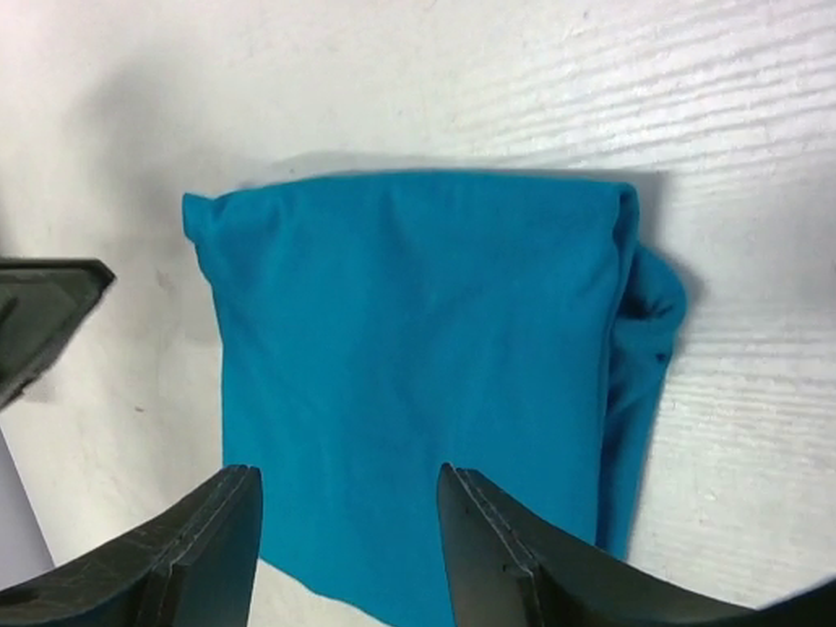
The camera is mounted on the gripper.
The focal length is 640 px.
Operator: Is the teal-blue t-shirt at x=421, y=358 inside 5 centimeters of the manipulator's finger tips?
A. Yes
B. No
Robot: B
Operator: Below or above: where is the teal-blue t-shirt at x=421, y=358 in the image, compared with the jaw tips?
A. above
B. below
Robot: A
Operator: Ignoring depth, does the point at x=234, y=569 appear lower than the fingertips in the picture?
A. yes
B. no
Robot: A
